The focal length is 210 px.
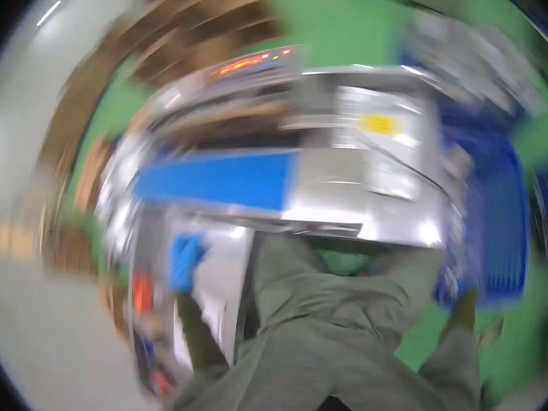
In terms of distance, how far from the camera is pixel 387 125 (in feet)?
1.637

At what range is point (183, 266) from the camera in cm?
38.2

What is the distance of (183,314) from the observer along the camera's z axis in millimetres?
368

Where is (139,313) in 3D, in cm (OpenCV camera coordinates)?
(-56.9, 44.0, 65.9)

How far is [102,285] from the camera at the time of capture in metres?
1.529

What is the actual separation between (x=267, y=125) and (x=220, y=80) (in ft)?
0.526

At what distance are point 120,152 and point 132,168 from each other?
21.7 cm

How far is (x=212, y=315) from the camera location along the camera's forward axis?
57.9 centimetres

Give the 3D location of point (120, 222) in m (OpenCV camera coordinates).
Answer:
(-0.703, 0.071, 0.773)

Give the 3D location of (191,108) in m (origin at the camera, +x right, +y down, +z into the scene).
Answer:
(-0.217, -0.252, 0.476)

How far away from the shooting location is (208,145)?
72.6 centimetres

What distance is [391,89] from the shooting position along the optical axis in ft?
1.603

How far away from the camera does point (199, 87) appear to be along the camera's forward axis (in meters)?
0.451

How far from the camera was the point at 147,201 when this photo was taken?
28.87 inches

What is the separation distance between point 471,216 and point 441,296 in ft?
1.585
